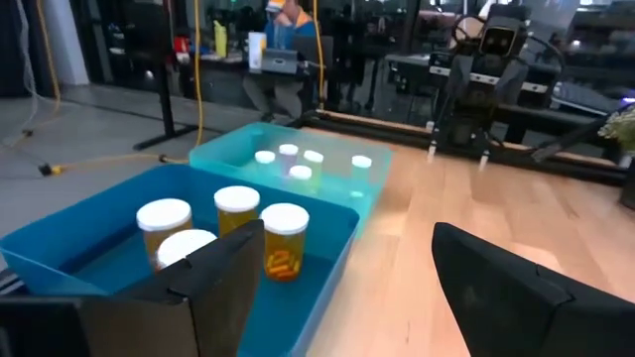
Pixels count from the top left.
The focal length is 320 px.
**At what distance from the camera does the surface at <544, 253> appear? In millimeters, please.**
413 millimeters, roughly.

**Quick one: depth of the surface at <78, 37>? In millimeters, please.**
About 4097 millimeters.

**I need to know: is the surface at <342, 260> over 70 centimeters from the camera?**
no

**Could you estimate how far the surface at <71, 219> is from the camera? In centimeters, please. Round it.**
Looks like 30 centimeters.

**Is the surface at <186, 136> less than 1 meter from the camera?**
no

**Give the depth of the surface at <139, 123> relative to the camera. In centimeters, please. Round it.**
It's 331 centimeters away.

